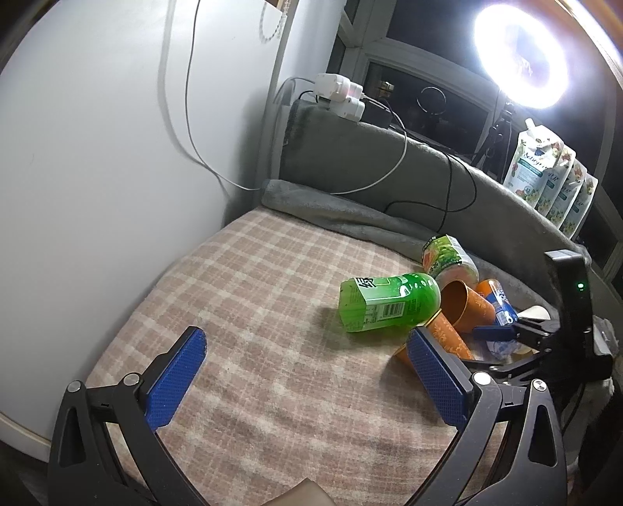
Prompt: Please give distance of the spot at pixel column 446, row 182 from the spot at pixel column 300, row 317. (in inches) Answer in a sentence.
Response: From the spot at pixel column 446, row 182 to the spot at pixel column 300, row 317 it is 13.7 in.

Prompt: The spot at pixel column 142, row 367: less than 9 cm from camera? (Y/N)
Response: N.

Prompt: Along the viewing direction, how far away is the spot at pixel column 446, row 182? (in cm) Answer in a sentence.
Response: Seen from the camera, the spot at pixel column 446, row 182 lies at a depth of 36.9 cm.

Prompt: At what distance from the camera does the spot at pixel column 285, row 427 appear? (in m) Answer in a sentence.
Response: The spot at pixel column 285, row 427 sits 0.165 m from the camera.

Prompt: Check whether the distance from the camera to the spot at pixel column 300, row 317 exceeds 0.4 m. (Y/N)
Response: N.

